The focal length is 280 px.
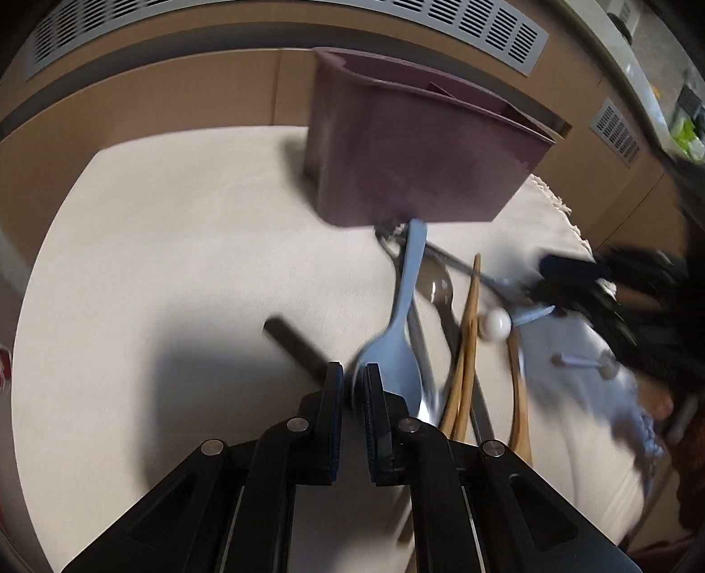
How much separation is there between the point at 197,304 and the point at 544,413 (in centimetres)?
23.4

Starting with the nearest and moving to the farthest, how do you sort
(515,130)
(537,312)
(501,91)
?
1. (515,130)
2. (537,312)
3. (501,91)

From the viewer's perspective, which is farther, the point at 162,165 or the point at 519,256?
the point at 519,256

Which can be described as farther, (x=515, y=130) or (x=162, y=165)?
(x=162, y=165)

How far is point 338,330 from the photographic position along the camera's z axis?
0.147 metres

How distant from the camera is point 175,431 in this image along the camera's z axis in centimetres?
9.8

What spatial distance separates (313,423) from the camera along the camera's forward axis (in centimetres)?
7.8

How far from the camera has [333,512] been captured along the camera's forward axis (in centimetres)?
9.5

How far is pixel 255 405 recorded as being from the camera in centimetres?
11.6

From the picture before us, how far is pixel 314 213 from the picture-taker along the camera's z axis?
0.191m

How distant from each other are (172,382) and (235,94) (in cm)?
26.3

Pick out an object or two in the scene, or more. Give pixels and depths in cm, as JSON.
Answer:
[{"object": "purple divided caddy", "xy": [418, 164], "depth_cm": 15.5}, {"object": "light blue plastic spoon", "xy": [406, 299], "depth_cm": 16.1}, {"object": "small white knob", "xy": [496, 325], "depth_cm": 16.1}, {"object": "dark flat handle", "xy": [295, 345], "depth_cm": 13.7}]

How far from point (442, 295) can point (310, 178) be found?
0.444 ft

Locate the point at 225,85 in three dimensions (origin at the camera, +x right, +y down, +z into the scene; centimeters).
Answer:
(-12.4, -20.0, 19.8)

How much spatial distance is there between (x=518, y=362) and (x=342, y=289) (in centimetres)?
12.8

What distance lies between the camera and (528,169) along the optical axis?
0.184 meters

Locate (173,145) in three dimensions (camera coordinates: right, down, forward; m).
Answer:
(-0.175, -0.142, 0.205)

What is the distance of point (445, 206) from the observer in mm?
200
